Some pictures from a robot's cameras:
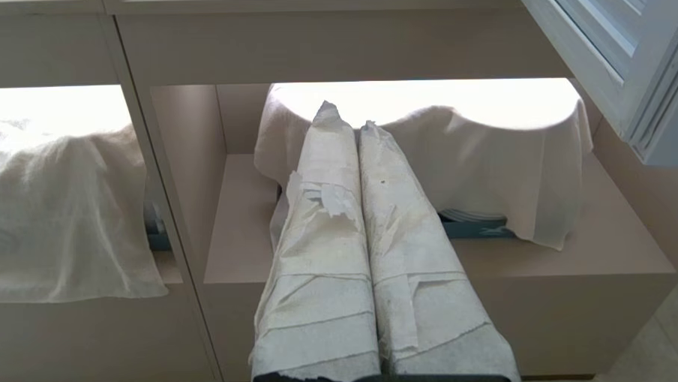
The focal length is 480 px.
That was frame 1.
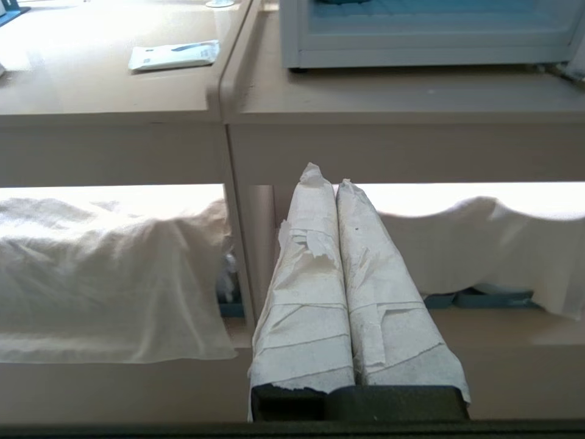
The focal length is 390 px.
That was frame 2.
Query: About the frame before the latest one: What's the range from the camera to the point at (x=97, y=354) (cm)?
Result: 97.2
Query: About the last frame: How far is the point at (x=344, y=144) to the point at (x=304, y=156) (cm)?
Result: 5.0
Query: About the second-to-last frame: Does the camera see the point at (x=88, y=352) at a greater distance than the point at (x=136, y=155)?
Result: Yes
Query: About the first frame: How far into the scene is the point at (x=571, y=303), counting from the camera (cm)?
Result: 93.1
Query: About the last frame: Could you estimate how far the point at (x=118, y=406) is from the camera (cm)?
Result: 93.8
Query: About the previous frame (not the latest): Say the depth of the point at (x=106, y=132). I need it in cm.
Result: 76.2
